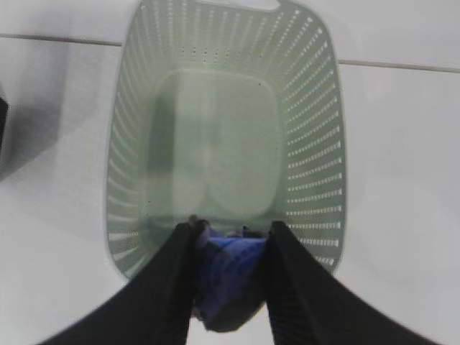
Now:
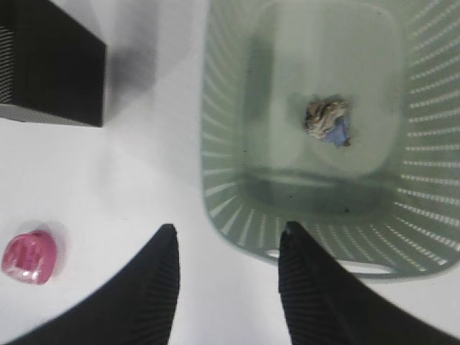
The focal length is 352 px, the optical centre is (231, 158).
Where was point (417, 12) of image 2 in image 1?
[286, 83]
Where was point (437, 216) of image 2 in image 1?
[318, 241]
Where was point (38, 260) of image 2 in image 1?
out of view
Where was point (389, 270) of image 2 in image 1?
hidden
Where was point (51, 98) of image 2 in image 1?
out of view
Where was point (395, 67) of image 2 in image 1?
[274, 126]
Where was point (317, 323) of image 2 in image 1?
on the gripper
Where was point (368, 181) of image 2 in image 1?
[261, 221]
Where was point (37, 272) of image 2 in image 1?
out of view
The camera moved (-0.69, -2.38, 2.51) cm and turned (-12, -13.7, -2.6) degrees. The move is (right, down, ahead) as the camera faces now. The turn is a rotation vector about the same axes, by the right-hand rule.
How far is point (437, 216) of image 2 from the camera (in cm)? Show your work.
Same point in image 1: (318, 241)
Lens distortion: small
With the camera's turn undone = (318, 241) rotated by (12, 13.7, 2.6) degrees = (408, 176)
Parallax in y = 176 − 216 = -40 px
Pixels from centre = 176 − 158 = 18 px
Depth = (focal length × move down − pixels from centre × move ahead) / parallax = (352 × (-2.38) − 18 × 2.51) / (-40) = (-837.76 − 45.18) / (-40) = -882.94 / (-40) = 22.1 cm
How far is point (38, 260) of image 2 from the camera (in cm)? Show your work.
Same point in image 1: out of view, so can't triangulate
Estimated depth ≈ 28.2 cm
